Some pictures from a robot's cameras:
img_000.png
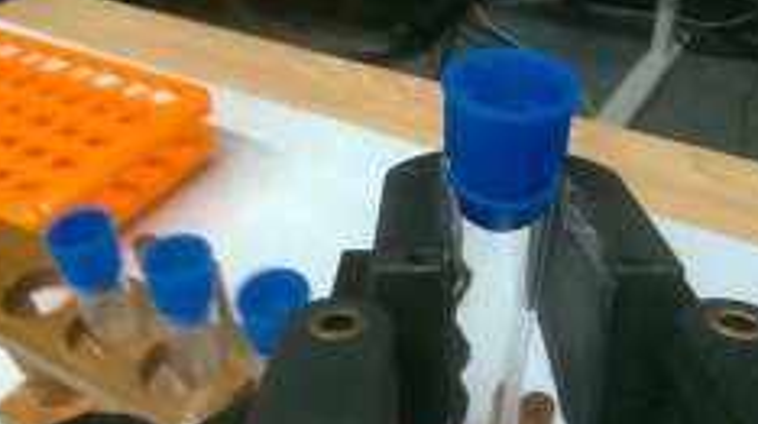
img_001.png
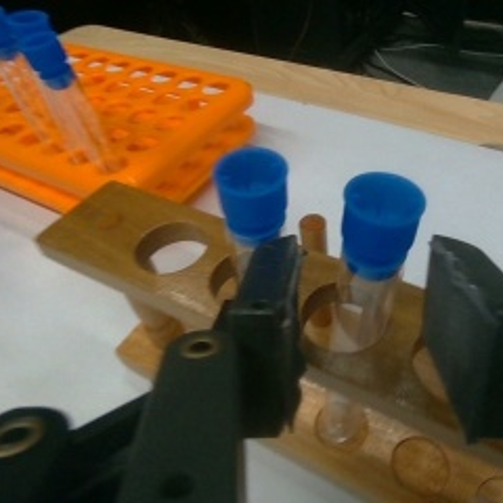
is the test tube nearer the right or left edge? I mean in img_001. left
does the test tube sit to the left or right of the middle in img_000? left
